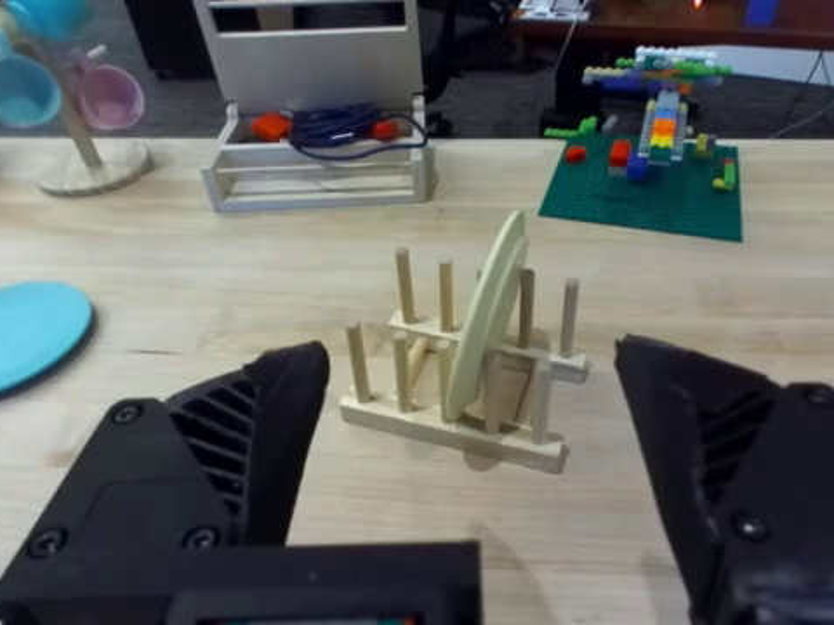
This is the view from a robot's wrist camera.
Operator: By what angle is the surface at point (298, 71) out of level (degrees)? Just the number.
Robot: 81
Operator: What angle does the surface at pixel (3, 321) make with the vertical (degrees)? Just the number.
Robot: 88
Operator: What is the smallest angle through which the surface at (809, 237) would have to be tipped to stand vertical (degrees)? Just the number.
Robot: 90
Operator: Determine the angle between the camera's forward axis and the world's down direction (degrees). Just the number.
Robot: 50
